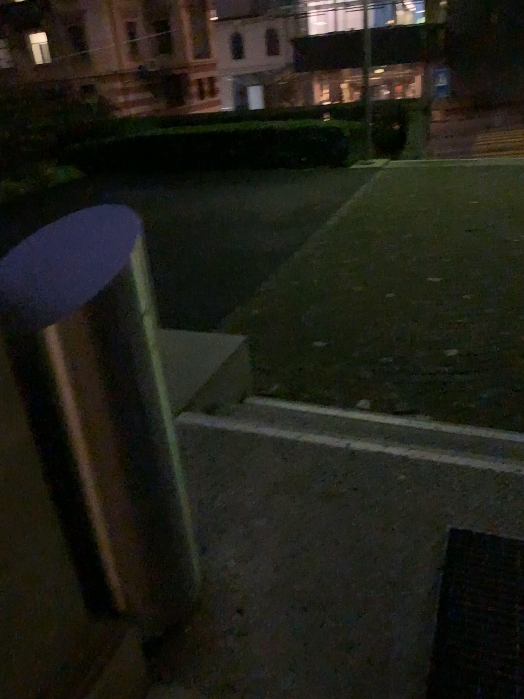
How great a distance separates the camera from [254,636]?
4.87ft

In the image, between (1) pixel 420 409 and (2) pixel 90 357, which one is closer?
(2) pixel 90 357

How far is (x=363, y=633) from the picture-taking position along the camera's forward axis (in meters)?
1.46

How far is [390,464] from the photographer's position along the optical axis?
2.06m

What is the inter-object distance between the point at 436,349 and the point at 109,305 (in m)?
2.96

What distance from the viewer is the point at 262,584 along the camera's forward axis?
163 cm

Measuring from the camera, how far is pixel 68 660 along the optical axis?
117 cm

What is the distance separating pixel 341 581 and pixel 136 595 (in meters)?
0.57

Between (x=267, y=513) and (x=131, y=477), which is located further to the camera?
(x=267, y=513)

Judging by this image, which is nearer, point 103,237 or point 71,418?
point 71,418

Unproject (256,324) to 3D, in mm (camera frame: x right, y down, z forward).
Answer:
(-31, -125, 4297)

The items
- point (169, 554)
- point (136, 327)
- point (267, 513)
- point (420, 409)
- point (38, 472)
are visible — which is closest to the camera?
point (38, 472)

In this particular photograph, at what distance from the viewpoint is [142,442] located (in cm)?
128

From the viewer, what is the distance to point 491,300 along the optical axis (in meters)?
4.38

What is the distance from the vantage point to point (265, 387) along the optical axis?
11.1ft

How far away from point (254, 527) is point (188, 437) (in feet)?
2.01

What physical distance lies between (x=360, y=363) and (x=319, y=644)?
91.4 inches

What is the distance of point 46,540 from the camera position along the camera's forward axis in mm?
1096

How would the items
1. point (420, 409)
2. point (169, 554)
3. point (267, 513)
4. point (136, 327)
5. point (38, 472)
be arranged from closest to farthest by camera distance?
1. point (38, 472)
2. point (136, 327)
3. point (169, 554)
4. point (267, 513)
5. point (420, 409)

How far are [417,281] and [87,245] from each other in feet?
13.1

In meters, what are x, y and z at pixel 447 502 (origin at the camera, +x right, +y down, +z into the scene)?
(0.60, 0.51, 1.86)

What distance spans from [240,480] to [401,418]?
1028mm

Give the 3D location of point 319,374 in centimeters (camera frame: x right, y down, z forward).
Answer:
(36, 20, 353)
